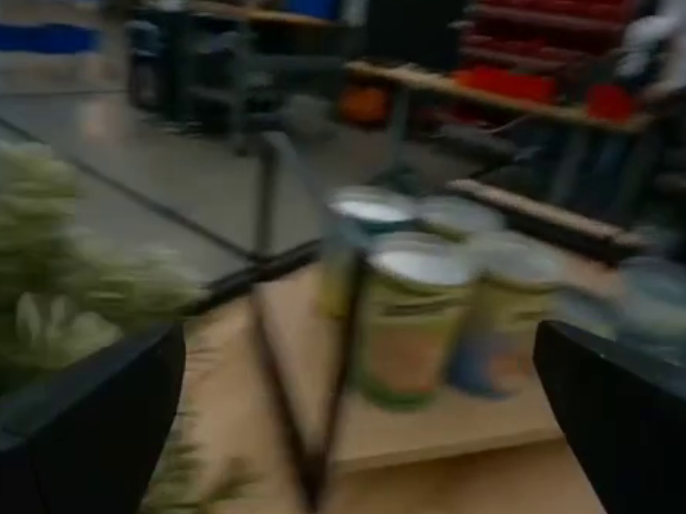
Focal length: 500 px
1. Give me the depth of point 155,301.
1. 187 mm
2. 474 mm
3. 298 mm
1
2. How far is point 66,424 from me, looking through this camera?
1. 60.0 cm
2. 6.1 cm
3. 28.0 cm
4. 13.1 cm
2
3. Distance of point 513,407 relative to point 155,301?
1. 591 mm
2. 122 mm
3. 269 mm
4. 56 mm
3
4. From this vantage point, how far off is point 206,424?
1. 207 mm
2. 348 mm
2
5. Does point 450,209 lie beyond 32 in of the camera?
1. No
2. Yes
1
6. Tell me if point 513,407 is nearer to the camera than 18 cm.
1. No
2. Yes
1
